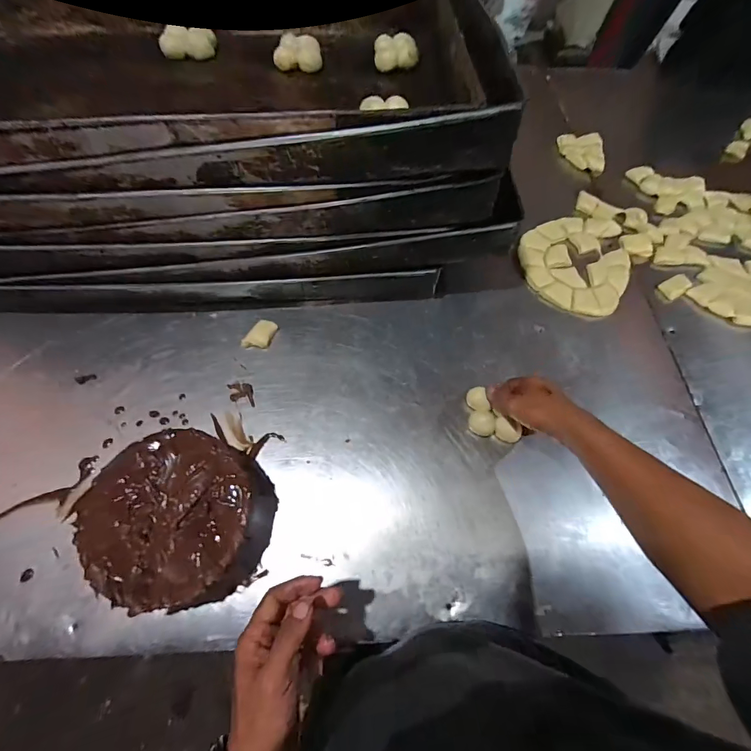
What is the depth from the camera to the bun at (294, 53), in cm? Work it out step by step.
Opposite edges: (273, 54), (322, 53)
Actual size across the view ≈ 7.0 cm
Size in pixels = √((322 - 273)² + (54 - 53)²) = 49 px
Focal length ≈ 380 px
Distance from the camera = focal length × actual size / size in pixels = 380 × 7.0 / 49 = 54.3 cm
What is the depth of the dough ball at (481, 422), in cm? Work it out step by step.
Opposite edges: (467, 423), (495, 423)
Actual size across the view ≈ 3.8 cm
Size in pixels = 495 - 467 = 28 px
Distance from the camera = focal length × actual size / size in pixels = 380 × 3.8 / 28 = 51.6 cm
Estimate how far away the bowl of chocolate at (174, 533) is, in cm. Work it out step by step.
Opposite edges: (70, 513), (276, 513)
Actual size across the view ≈ 23.9 cm
Size in pixels = 276 - 70 = 206 px
Distance from the camera = focal length × actual size / size in pixels = 380 × 23.9 / 206 = 44.1 cm
